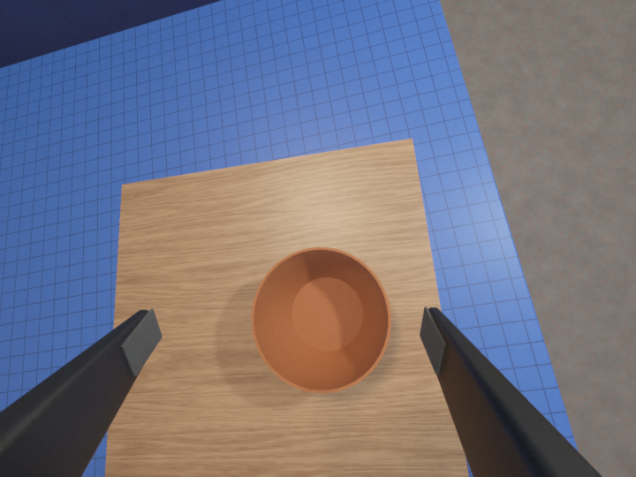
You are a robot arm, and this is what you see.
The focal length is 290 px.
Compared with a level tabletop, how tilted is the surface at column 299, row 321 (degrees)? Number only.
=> 0
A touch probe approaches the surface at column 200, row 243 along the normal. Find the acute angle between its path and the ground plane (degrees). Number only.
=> 90
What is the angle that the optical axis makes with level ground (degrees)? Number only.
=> 75
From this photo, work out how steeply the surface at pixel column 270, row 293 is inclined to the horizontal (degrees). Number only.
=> 71
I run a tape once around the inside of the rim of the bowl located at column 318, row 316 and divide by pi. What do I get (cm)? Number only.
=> 10.5
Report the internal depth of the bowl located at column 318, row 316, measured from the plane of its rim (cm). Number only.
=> 4.7
